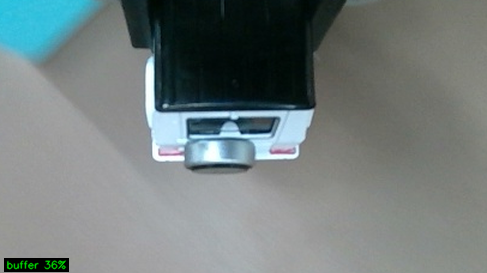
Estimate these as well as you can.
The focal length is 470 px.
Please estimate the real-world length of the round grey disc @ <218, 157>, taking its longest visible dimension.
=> 2.0 centimeters
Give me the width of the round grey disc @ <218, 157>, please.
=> 1.1 centimeters
